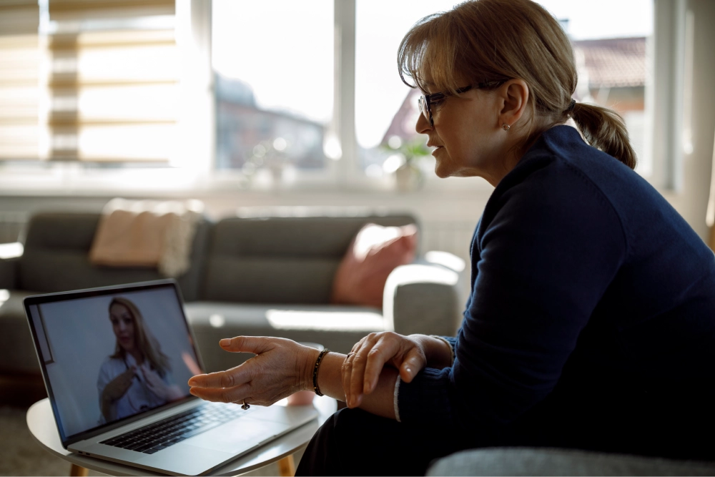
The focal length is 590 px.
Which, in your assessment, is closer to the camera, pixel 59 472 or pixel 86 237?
pixel 59 472

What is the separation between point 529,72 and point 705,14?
8.99ft

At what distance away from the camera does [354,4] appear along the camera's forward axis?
345 centimetres

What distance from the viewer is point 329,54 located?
3.54 meters

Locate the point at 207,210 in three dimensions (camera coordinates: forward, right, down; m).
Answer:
(3.58, -0.91, -0.17)

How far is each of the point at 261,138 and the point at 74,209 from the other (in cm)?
125

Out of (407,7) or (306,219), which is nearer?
(306,219)

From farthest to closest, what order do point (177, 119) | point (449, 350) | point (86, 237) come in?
point (177, 119), point (86, 237), point (449, 350)

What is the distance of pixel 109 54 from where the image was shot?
3.67m

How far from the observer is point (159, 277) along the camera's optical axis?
9.14 feet

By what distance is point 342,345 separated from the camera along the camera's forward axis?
208 centimetres

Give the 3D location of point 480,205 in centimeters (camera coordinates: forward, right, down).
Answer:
(324, 68, -18)

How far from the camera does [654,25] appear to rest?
3174 mm

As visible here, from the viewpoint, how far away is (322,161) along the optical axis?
3.61 meters

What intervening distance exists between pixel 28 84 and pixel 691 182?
4016mm

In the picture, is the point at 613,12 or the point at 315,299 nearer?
the point at 315,299

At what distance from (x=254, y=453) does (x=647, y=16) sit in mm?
3232

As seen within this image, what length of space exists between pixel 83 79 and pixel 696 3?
3545mm

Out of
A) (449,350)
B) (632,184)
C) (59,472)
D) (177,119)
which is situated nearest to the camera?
(632,184)

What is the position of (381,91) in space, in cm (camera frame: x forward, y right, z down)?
(348, 14, -87)

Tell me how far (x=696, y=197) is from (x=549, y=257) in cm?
282

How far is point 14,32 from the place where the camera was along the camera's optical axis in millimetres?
3848

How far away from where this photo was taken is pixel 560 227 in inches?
28.1
